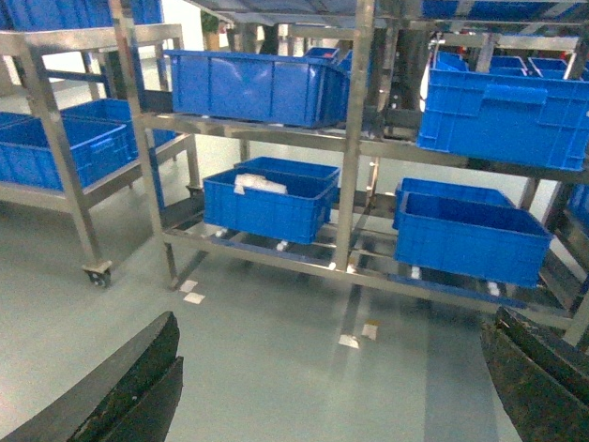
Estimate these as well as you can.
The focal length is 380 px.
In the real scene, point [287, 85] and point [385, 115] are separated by 0.75 meters, point to point.
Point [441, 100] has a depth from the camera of 0.78 meters.
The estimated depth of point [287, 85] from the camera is 1.04 meters.
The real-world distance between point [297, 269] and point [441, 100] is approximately 0.67 meters.
